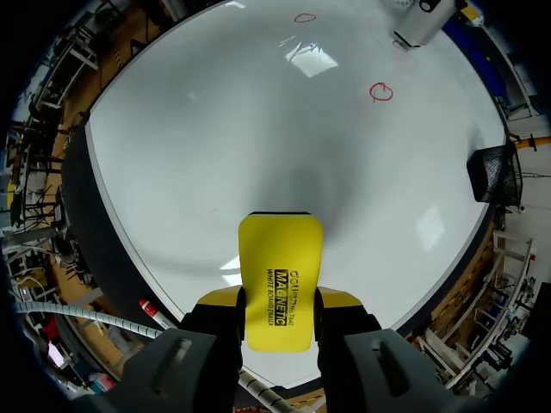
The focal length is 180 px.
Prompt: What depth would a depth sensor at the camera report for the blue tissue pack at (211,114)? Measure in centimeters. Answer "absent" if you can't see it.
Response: absent

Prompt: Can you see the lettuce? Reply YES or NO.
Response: NO

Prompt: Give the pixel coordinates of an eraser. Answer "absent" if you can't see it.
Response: (278,258)

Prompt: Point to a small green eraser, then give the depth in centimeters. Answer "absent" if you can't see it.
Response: absent

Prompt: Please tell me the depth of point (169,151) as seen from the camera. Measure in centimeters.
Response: 15.9 cm

